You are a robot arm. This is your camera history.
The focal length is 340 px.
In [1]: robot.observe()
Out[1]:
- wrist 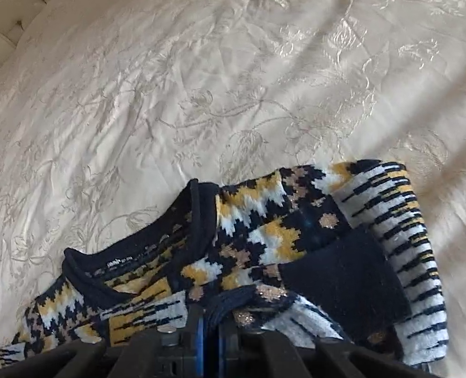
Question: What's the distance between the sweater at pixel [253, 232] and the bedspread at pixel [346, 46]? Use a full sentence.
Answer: The vector from the sweater at pixel [253, 232] to the bedspread at pixel [346, 46] has a length of 22.5 cm.

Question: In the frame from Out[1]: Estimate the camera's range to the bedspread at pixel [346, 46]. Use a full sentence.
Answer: The picture puts the bedspread at pixel [346, 46] at a depth of 32.9 cm.

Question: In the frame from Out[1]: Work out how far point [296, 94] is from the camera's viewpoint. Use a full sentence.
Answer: In camera coordinates, point [296, 94] has a depth of 32.7 cm.

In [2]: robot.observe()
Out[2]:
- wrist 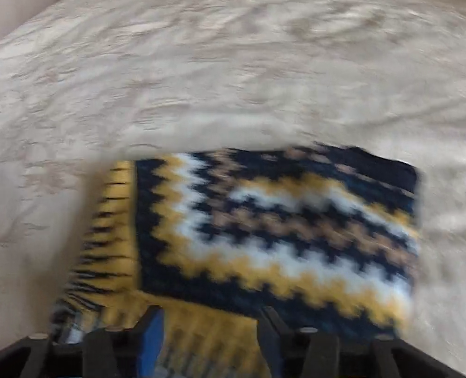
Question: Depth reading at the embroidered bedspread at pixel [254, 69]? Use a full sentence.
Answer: The camera's distance to the embroidered bedspread at pixel [254, 69] comes out to 40.4 cm.

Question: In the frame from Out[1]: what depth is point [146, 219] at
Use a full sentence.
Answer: Seen from the camera, point [146, 219] lies at a depth of 34.8 cm.

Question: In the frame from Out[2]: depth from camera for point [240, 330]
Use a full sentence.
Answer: The estimated depth of point [240, 330] from the camera is 16.9 cm.

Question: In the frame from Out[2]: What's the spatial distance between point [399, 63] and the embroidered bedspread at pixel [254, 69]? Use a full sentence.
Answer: The distance of point [399, 63] from the embroidered bedspread at pixel [254, 69] is about 19.9 cm.

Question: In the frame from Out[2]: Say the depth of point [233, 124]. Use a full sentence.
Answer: Point [233, 124] lies at roughly 33.5 cm from the camera.

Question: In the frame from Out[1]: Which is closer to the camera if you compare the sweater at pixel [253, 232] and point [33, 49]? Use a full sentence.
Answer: The sweater at pixel [253, 232] and point [33, 49] differ in depth, and the closer of them is the sweater at pixel [253, 232].

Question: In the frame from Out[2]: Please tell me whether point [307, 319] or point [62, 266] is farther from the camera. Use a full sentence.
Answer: Measured from the camera, the farther of point [307, 319] and point [62, 266] is point [62, 266].

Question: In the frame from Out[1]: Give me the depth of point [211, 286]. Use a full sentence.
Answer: The estimated depth of point [211, 286] from the camera is 24.5 cm.

